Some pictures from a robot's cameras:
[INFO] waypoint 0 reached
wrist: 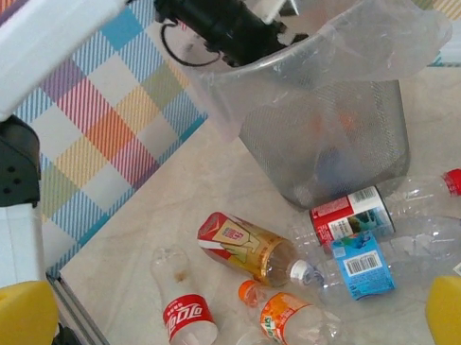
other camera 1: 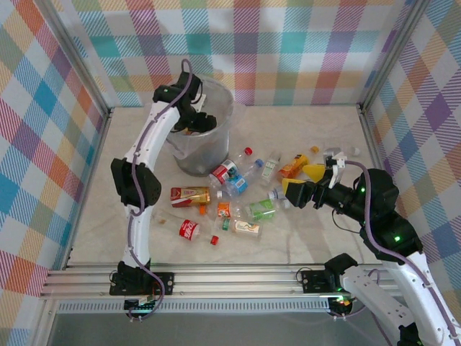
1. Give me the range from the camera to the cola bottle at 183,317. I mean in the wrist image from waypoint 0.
18.4 inches
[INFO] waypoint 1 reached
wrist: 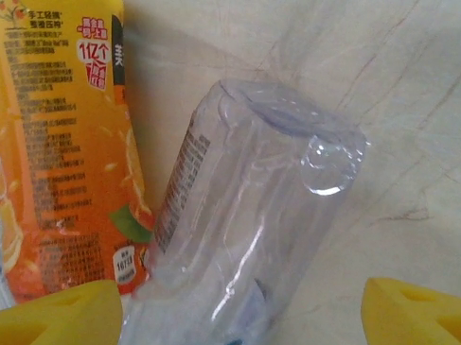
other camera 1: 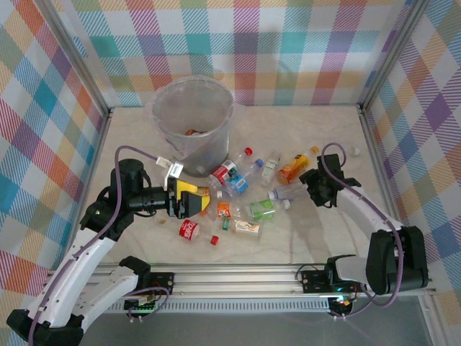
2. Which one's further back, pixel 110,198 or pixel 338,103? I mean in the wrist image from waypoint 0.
Pixel 110,198
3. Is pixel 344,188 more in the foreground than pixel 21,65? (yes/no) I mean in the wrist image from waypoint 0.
No
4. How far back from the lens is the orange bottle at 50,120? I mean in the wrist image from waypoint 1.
5.2 inches
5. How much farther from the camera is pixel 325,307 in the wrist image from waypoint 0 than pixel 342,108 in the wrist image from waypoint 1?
12.4 inches
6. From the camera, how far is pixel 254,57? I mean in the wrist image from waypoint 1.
5.6 inches
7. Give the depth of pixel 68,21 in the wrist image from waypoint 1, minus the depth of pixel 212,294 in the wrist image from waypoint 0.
-16.6 inches
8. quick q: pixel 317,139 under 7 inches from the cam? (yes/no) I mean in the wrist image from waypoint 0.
No
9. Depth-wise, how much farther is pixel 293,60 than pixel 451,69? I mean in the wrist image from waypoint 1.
0.9 inches
